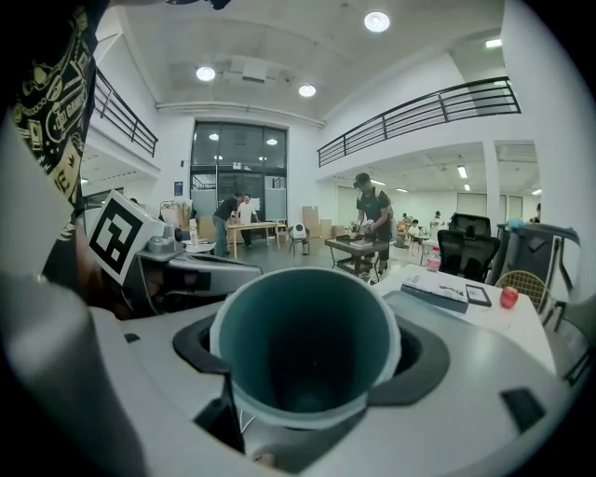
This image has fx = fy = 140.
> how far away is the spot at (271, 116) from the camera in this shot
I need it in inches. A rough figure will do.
The estimated depth of the spot at (271, 116) from the camera is 169 inches.
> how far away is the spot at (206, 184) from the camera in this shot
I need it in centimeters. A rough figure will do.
The depth of the spot at (206, 184) is 404 centimeters.
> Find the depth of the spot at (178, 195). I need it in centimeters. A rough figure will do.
The spot at (178, 195) appears at a camera distance of 346 centimeters.
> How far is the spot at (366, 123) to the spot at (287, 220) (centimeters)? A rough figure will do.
The estimated distance from the spot at (287, 220) to the spot at (366, 123) is 417 centimeters.
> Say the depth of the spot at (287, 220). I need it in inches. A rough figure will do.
The camera is separated from the spot at (287, 220) by 214 inches.
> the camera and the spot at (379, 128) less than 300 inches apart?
Yes
